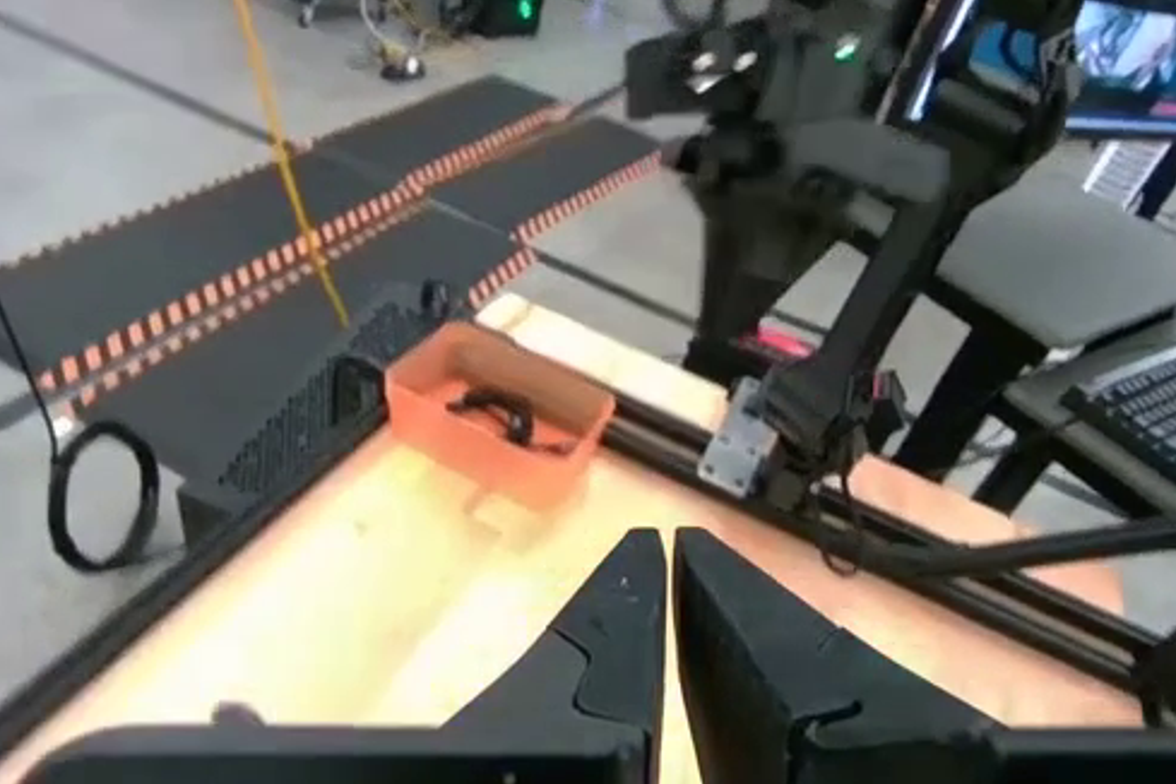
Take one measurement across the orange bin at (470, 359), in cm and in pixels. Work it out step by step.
Actual size ≈ 13.4 cm
Opposite edges: (460, 472), (521, 349)
Size in the image = √((521 − 460)² + (472 − 349)²) = 137 px
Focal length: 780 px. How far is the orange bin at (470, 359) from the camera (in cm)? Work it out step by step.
Depth = focal length × actual size ÷ size in the image = 780 × 13.4 ÷ 137 = 76.3 cm
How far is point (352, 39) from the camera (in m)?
3.85
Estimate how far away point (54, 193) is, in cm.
233.3
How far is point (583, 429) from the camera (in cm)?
75.2
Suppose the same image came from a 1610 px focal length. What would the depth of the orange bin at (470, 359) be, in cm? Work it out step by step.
Depth = focal length × actual size ÷ size in the image = 1610 × 13.4 ÷ 137 = 157.5 cm
